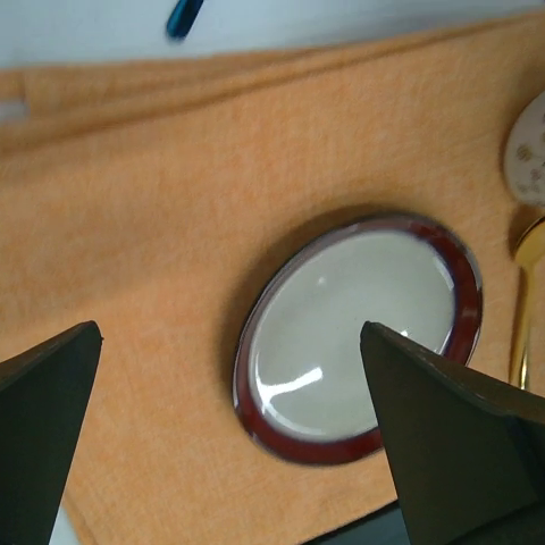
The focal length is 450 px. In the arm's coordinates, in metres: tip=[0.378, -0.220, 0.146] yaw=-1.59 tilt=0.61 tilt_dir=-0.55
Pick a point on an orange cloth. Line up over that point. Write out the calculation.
Orange cloth: pixel (148, 226)
Spot straight below the gripper: (162, 238)
Error right in the image: about -0.008 m
Error up in the image: about 0.008 m
Image right, in the arm's axes = (cos(yaw), sin(yaw)) = (cos(-1.59), sin(-1.59)) = (-0.019, -1.000)
Image up, in the arm's axes = (-sin(yaw), cos(yaw)) = (1.000, -0.019)
Move = error right * image right + error up * image up = -0.008 * (-0.019, -1.000) + 0.008 * (1.000, -0.019) = (0.008, 0.008) m
Goal = tip + move = (0.378, -0.220) + (0.008, 0.008) = (0.386, -0.212) m
Length of the move = sqrt(0.008^2 + 0.008^2) = 0.011 m
Lined up to begin with (within 0.02 m)? 0.011 < 0.02, so yes
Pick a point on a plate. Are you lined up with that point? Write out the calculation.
Plate: pixel (397, 271)
Spot straight below the gripper: (162, 238)
Error right in the image: about 0.165 m
Error up in the image: about -0.041 m
Image right, in the arm's axes = (cos(yaw), sin(yaw)) = (cos(-1.59), sin(-1.59)) = (-0.019, -1.000)
Image up, in the arm's axes = (-sin(yaw), cos(yaw)) = (1.000, -0.019)
Move = error right * image right + error up * image up = 0.165 * (-0.019, -1.000) + (-0.041) * (1.000, -0.019) = (-0.044, -0.164) m
Goal = tip + move = (0.378, -0.220) + (-0.044, -0.164) = (0.334, -0.384) m
Length of the move = sqrt((-0.044)^2 + (-0.164)^2) = 0.170 m
Lined up (within 0.02 m)? 0.170 >= 0.02, so no
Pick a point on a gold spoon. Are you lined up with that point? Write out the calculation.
Gold spoon: pixel (544, 233)
Spot straight below the gripper: (162, 238)
Error right in the image: about 0.292 m
Error up in the image: about -0.022 m
Image right, in the arm's axes = (cos(yaw), sin(yaw)) = (cos(-1.59), sin(-1.59)) = (-0.019, -1.000)
Image up, in the arm's axes = (-sin(yaw), cos(yaw)) = (1.000, -0.019)
Move = error right * image right + error up * image up = 0.292 * (-0.019, -1.000) + (-0.022) * (1.000, -0.019) = (-0.028, -0.292) m
Goal = tip + move = (0.378, -0.220) + (-0.028, -0.292) = (0.350, -0.512) m
Length of the move = sqrt((-0.028)^2 + (-0.292)^2) = 0.293 m
Lined up (within 0.02 m)? 0.293 >= 0.02, so no
